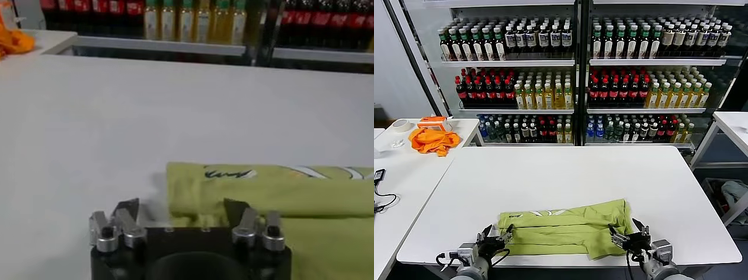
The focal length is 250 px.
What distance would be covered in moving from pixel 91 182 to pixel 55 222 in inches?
2.15

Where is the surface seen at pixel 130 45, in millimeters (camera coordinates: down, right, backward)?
(-397, -238, -1040)

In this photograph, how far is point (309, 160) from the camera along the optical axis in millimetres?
323

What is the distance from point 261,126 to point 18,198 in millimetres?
320

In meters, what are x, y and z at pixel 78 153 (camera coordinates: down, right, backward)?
(0.016, -0.128, -0.284)

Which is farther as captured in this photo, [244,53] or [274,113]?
[244,53]

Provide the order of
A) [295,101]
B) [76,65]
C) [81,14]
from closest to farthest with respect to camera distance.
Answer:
[295,101], [76,65], [81,14]

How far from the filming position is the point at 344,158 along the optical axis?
0.336 meters

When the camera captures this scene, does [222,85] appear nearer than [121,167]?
No

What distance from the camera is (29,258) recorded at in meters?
0.175

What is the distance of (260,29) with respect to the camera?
0.967 meters

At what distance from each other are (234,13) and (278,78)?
59.9 centimetres

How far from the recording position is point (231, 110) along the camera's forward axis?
419mm

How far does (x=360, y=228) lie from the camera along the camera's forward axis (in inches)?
9.13

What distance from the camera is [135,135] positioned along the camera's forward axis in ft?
1.083

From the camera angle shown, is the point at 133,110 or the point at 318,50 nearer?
the point at 133,110

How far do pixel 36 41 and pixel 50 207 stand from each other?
654 millimetres

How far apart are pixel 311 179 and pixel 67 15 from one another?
42.97 inches

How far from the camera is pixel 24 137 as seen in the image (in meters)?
0.296

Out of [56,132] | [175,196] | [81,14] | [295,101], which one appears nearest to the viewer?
[175,196]

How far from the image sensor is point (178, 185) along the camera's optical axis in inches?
9.43

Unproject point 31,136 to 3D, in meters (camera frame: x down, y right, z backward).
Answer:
(-0.004, -0.196, -0.301)

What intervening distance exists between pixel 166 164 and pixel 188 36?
2.949 ft
